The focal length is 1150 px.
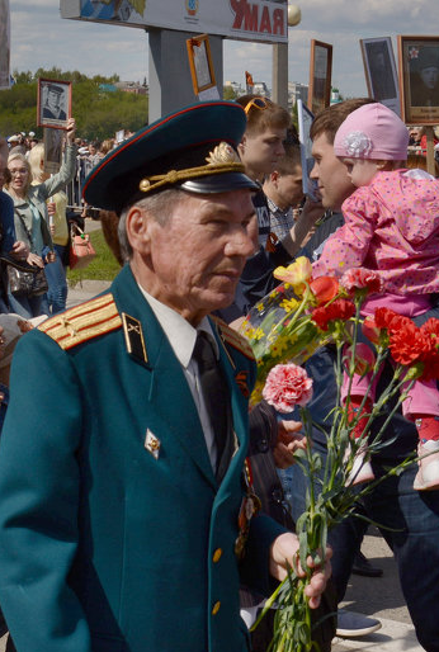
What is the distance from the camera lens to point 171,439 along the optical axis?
207cm

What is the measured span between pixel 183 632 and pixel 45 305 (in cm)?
654

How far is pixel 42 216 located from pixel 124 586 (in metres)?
7.84

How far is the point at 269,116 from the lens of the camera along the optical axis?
5069 mm

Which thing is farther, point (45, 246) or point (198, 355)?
point (45, 246)

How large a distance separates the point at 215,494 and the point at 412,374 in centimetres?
84

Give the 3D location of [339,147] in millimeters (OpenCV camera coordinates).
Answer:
(390, -579, 3712)

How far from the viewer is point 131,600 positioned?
6.67 feet

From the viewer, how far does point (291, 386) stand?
2656 millimetres

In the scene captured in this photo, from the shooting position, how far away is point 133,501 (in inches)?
80.1

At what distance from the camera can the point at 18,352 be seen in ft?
6.77

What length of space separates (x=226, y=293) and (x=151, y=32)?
1341 cm

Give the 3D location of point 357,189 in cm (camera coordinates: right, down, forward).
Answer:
(45, -45, 375)

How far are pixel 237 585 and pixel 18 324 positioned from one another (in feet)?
7.87

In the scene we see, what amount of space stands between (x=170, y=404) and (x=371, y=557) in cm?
426

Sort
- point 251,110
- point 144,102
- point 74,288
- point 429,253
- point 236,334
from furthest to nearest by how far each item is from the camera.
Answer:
point 144,102 → point 74,288 → point 251,110 → point 429,253 → point 236,334

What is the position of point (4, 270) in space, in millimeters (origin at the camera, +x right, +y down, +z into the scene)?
(-1163, -298, 6171)

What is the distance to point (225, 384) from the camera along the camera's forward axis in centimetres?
224

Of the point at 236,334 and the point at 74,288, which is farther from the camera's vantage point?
the point at 74,288

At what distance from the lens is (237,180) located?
2.17 metres

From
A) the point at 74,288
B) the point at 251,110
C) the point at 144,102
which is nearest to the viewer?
the point at 251,110

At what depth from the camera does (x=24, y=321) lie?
4.50 meters
